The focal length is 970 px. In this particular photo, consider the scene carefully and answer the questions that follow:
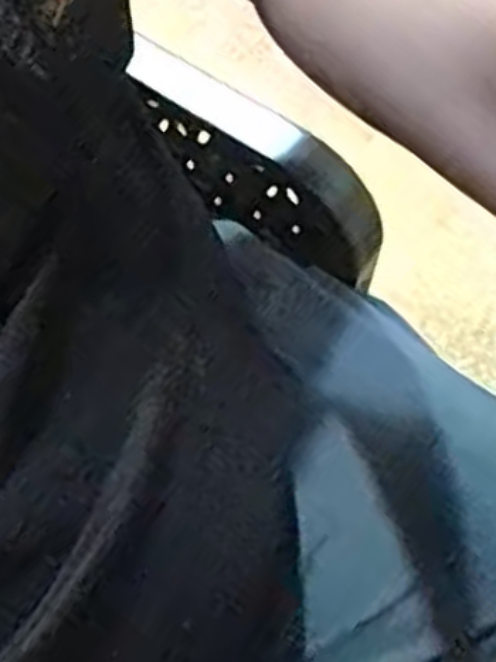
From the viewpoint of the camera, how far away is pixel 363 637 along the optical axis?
0.46 metres

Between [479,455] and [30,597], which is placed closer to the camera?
[30,597]

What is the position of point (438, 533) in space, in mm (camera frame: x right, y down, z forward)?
(88, 92, 465)

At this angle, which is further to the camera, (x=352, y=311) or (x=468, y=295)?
(x=468, y=295)

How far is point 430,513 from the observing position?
467 millimetres

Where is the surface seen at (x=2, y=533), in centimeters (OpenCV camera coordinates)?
(-6.9, 5.6, 28.1)

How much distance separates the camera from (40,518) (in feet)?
0.93

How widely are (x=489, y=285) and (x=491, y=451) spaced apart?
0.74m

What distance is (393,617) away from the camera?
45.9cm

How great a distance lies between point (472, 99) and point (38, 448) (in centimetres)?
15.2

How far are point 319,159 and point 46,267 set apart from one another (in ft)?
0.86

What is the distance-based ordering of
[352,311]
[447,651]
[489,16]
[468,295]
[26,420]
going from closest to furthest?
[489,16] < [26,420] < [447,651] < [352,311] < [468,295]

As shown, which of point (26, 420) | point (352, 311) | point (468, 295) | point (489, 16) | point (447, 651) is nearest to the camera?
point (489, 16)

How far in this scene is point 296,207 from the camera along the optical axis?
50.7cm

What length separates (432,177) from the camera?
1.24 metres

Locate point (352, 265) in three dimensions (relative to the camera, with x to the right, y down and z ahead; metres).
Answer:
(0.056, -0.036, 0.524)

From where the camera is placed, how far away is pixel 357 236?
510 mm

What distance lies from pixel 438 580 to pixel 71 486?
234 millimetres

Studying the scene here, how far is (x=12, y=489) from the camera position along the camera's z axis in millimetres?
279

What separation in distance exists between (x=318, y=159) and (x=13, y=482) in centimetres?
27.0

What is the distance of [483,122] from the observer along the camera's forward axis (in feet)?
0.69

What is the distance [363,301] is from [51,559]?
26.9cm

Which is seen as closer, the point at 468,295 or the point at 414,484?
the point at 414,484
